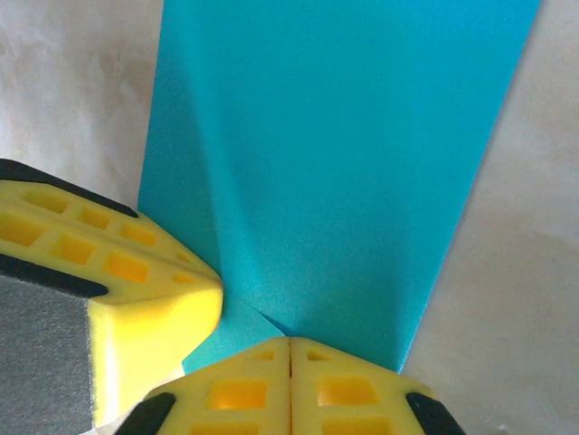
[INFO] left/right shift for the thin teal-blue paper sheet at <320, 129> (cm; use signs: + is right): 0.7
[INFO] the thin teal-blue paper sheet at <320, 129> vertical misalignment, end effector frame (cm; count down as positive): -5.6
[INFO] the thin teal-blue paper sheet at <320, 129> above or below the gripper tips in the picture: above
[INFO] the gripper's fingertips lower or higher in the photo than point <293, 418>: higher
